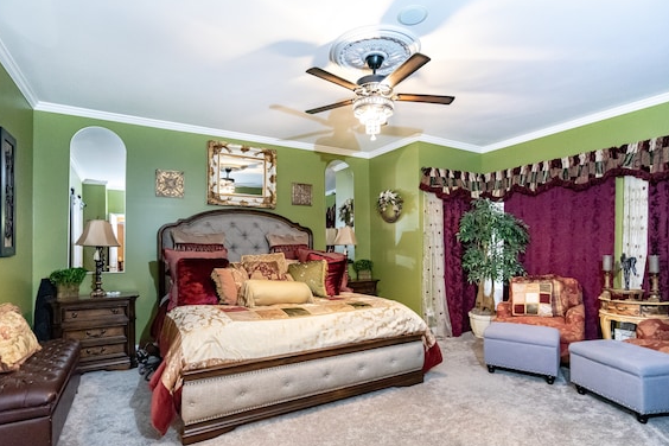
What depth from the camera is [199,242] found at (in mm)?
4205

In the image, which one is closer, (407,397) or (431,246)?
(407,397)

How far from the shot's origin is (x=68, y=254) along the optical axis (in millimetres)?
3871

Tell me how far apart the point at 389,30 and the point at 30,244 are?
3801 mm

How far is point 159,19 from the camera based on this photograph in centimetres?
236

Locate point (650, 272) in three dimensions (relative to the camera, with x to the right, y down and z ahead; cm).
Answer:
(288, 45, 335)

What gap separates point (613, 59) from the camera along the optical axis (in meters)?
2.87

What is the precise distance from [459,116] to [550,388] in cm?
280

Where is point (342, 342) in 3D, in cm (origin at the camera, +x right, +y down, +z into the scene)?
(6, 91, 281)

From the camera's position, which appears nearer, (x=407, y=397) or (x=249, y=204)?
(x=407, y=397)

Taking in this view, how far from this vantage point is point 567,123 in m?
4.25

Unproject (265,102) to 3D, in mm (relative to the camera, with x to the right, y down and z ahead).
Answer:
(-687, -1190, 3699)

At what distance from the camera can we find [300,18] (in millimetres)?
2353

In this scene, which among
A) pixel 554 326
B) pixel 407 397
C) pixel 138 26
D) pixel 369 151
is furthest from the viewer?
pixel 369 151

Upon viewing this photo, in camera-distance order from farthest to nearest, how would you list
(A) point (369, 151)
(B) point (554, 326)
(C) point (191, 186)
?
(A) point (369, 151) > (C) point (191, 186) > (B) point (554, 326)

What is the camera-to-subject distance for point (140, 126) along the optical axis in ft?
13.9

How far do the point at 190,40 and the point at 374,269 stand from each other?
3.87m

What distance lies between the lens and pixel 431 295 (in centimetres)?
482

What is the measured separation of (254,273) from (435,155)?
288 cm

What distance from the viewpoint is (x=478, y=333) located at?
466cm

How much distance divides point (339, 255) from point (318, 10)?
8.02 feet

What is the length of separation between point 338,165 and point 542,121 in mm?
2841
